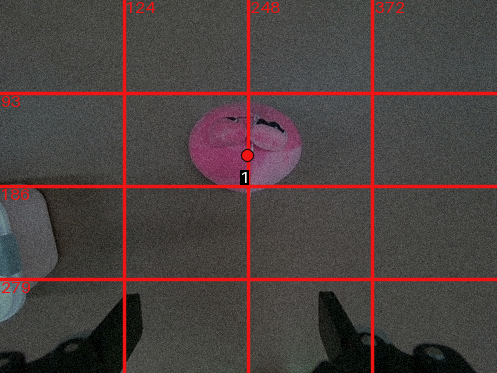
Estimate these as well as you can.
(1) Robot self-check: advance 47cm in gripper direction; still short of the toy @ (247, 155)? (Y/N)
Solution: N.
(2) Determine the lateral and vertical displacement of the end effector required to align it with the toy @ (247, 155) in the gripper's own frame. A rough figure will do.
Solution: Shift it 1cm to the right and 7cm up.
